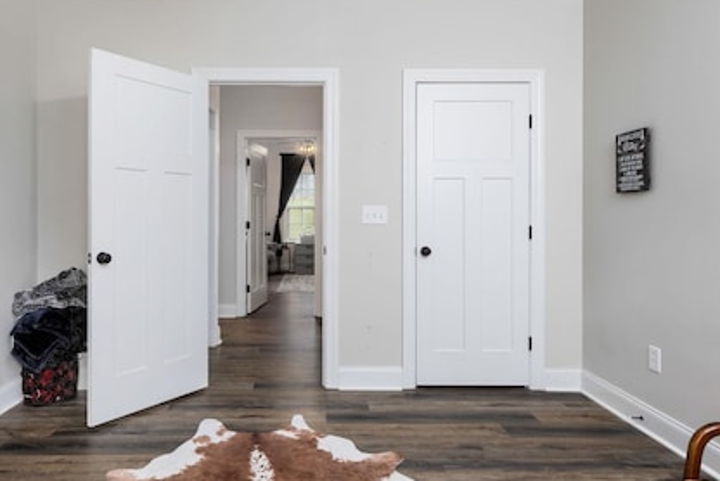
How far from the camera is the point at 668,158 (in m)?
2.53

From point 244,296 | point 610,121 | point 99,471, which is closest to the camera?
point 99,471

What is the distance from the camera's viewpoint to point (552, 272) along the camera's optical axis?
326cm

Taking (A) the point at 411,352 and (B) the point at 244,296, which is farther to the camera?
(B) the point at 244,296

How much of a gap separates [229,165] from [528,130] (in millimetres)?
3243

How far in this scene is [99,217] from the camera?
2365mm

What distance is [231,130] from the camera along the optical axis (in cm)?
512

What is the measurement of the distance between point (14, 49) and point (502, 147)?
123 inches

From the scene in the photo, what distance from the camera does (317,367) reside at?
354 centimetres

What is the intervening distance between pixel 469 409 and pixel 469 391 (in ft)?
0.93

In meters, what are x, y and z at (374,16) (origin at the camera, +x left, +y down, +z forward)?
(-0.08, -1.48, 3.03)

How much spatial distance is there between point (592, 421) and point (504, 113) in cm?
191

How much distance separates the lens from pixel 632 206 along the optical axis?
110 inches

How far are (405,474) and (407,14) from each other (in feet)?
8.81

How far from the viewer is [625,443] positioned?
102 inches

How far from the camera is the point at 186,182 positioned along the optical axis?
111 inches

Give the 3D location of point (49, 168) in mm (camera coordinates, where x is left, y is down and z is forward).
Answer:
(2040, -472, 2795)

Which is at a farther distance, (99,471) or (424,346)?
(424,346)

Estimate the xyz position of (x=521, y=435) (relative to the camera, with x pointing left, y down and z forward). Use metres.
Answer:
(-0.82, 1.01, 2.61)

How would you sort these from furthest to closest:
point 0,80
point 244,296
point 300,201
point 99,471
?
point 300,201
point 244,296
point 0,80
point 99,471

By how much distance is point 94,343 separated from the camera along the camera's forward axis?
2361mm

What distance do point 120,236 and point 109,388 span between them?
2.75 feet
